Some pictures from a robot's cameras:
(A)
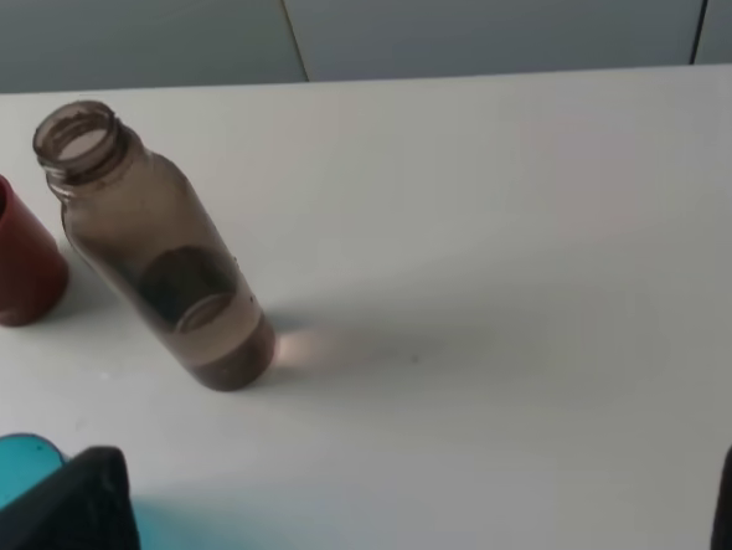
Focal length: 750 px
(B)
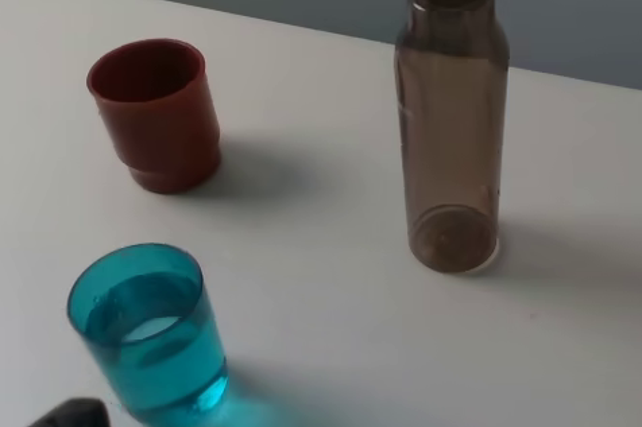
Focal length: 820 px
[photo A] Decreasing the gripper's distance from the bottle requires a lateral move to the left.
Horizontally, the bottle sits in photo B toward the right.
